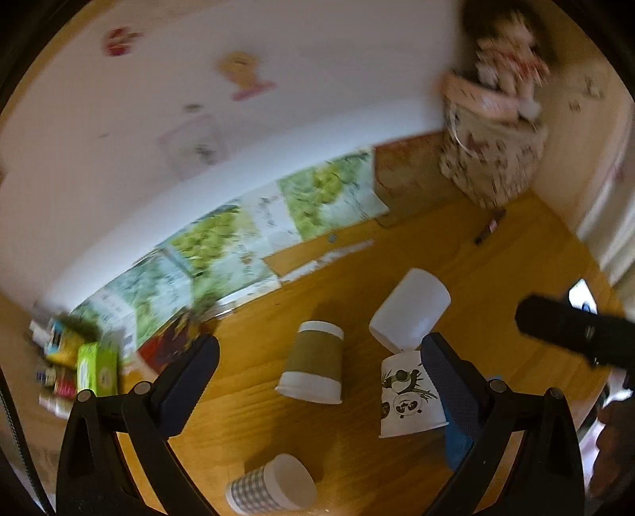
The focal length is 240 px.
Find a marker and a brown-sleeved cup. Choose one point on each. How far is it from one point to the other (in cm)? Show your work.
Marker: pixel (490, 230), depth ≈ 32.3 cm
Brown-sleeved cup: pixel (316, 363), depth ≈ 22.7 cm
Gap across the image ≈ 32.3 cm
Depth gap = 32.3 − 22.7 = 9.6 cm
Total distance = √(gap across the image² + depth gap²) = √(32.3² + 9.6²) = 33.7 cm
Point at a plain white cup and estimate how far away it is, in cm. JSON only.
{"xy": [411, 314], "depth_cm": 24.6}
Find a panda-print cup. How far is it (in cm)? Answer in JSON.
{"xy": [409, 397], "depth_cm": 19.0}
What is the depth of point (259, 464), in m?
0.22
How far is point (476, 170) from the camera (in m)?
0.32
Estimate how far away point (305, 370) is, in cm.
22.2
